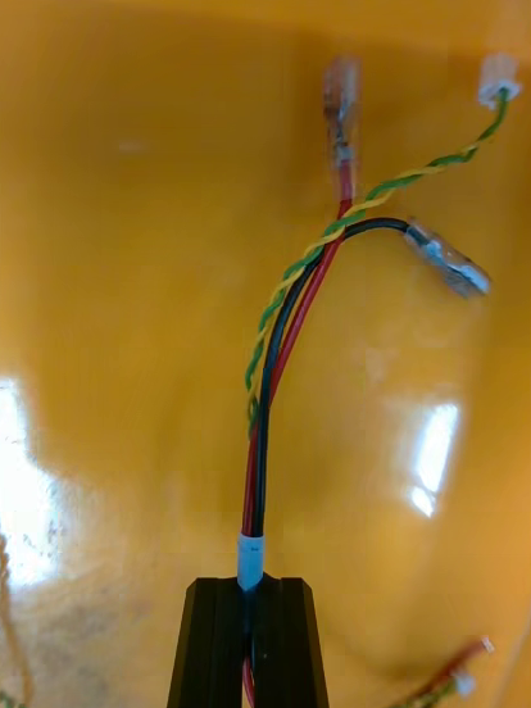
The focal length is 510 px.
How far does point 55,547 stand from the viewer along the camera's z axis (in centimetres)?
11.2

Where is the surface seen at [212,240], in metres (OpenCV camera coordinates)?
(-0.010, -0.022, 0.096)

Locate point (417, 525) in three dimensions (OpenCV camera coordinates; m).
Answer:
(0.038, 0.043, 0.129)

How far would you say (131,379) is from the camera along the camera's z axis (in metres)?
0.102

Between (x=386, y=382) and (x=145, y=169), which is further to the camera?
(x=386, y=382)

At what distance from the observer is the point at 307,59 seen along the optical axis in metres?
0.088

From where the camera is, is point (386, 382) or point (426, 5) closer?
point (426, 5)

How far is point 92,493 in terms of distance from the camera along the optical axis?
0.109 metres

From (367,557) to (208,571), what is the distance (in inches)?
1.59

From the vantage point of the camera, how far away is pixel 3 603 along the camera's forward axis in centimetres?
11.4

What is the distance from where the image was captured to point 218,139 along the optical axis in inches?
3.55

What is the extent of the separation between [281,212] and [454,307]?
4.4 cm

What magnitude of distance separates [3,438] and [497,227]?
0.362ft

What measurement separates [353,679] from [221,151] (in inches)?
5.66

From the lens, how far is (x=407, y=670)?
148 mm

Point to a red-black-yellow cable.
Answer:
(271, 359)

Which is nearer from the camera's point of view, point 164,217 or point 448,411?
point 164,217

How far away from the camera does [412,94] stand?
94mm
